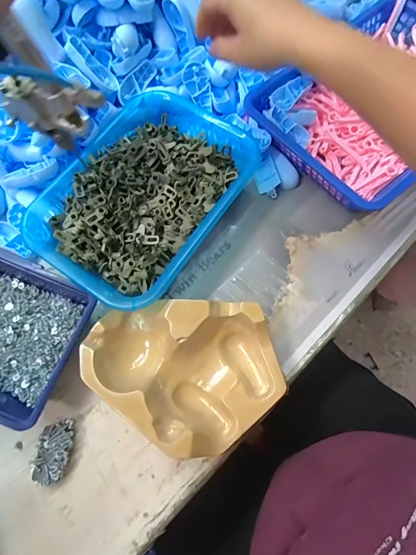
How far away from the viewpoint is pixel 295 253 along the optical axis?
404mm

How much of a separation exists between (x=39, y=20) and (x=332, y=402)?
22.07 inches

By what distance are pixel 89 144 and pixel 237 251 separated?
0.740 ft

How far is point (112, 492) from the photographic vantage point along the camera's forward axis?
1.089ft

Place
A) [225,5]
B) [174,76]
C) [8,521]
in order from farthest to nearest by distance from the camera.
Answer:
[174,76] > [8,521] > [225,5]

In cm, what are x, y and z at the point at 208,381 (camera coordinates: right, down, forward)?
(0.0, 10.7, 34.3)

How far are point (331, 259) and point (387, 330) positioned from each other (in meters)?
0.799

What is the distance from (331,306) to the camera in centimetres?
38.3

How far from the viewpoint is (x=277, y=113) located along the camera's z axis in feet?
1.339

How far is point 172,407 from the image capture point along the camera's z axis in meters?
0.331

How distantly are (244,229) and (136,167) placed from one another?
15.0 cm

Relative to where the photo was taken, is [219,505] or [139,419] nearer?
[139,419]

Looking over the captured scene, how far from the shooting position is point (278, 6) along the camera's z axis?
284mm

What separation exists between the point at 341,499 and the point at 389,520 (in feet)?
0.281

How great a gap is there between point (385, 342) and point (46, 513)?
3.319ft

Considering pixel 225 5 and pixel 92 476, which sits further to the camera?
pixel 92 476

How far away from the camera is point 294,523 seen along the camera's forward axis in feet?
1.115

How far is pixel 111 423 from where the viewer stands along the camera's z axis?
353 millimetres

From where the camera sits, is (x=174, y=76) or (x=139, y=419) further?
(x=174, y=76)

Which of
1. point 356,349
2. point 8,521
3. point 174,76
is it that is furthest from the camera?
point 356,349

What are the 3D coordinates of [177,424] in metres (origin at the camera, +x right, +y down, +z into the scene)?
(-0.029, 0.138, 0.311)

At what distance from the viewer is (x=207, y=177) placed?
15.35 inches

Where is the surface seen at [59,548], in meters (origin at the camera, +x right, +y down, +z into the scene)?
(-0.144, 0.263, 0.322)
